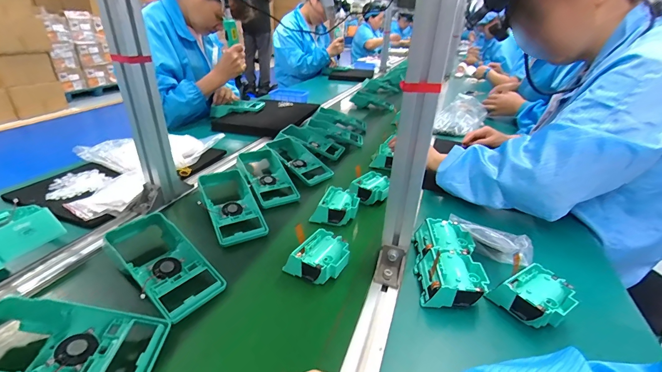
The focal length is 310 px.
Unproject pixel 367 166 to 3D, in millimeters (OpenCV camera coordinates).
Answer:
(94, -50, 799)

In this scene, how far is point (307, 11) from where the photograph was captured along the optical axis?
2082 millimetres

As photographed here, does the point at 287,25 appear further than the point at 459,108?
Yes

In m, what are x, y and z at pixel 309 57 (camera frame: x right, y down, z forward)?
(-0.134, -0.807, 1.967)

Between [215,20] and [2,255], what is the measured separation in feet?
2.91

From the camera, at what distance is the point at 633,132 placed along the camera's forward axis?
0.46 metres

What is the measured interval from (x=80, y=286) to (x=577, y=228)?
2.653 ft

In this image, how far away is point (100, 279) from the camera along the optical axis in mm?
446

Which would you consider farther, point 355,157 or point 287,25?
point 287,25

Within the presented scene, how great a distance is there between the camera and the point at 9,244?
1.373ft

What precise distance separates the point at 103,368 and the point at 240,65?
2.898 feet

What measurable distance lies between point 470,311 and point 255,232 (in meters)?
0.34

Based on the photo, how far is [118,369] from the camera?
32.8cm

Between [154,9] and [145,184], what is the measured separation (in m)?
0.71

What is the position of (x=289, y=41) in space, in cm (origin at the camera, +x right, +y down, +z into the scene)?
(-26.4, -92.2, 200.3)

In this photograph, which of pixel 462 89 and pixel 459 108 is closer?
pixel 459 108

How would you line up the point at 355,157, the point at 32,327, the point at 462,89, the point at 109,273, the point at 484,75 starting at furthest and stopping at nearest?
the point at 462,89, the point at 484,75, the point at 355,157, the point at 109,273, the point at 32,327

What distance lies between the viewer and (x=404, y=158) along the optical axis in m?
0.39

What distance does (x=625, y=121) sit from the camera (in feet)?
1.53

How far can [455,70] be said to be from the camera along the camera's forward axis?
7.428 feet

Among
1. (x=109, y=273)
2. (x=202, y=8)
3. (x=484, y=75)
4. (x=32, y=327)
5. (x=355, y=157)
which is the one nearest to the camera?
(x=32, y=327)

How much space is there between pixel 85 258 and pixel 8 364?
0.15 metres

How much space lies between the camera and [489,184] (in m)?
0.55
